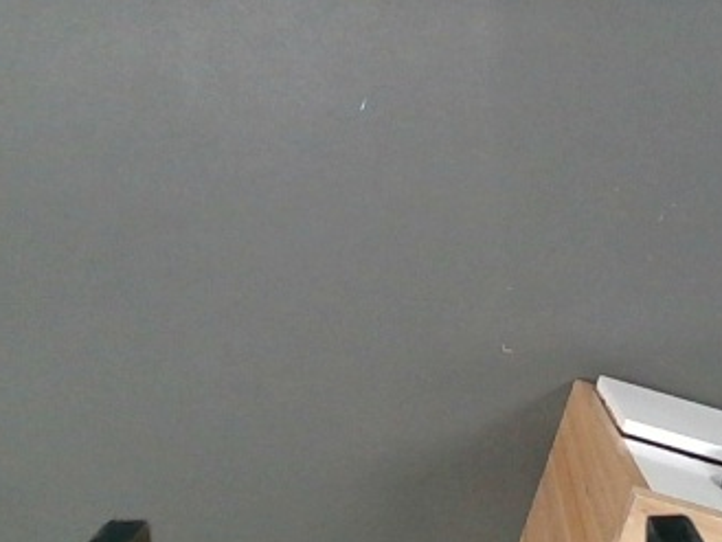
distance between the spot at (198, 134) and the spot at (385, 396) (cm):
23.2
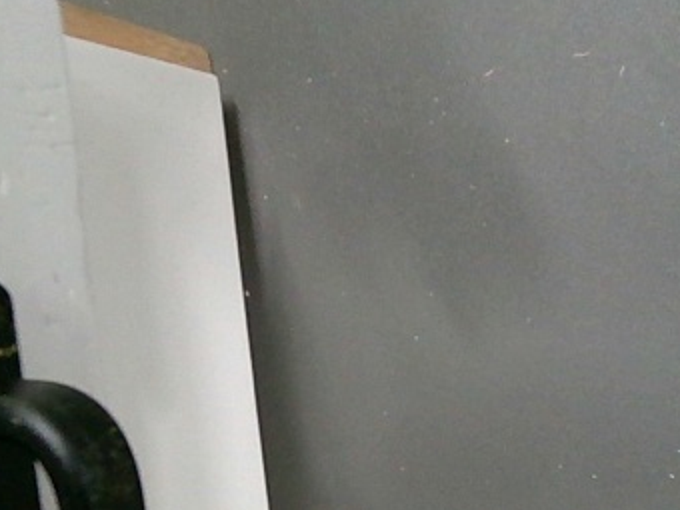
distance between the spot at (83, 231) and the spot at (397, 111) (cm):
11.6
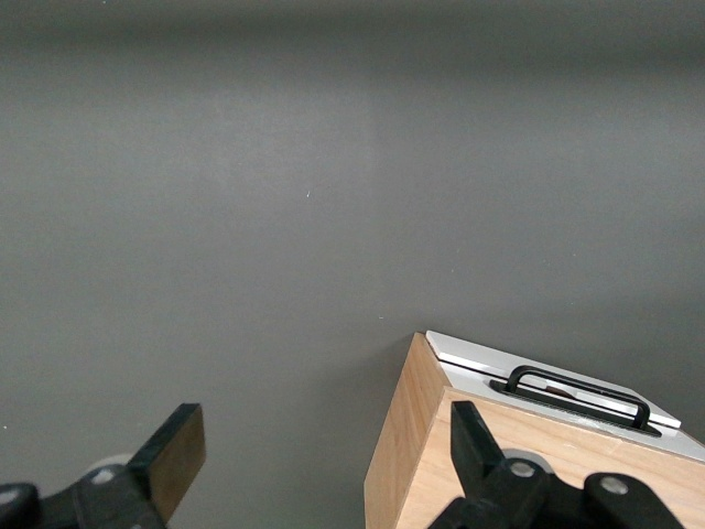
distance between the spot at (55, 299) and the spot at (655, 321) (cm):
88.8
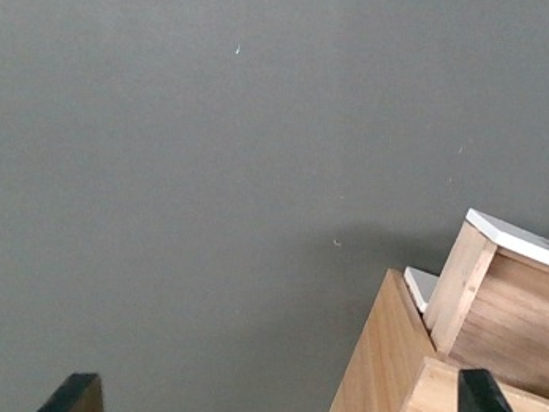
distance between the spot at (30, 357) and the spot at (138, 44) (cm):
33.0
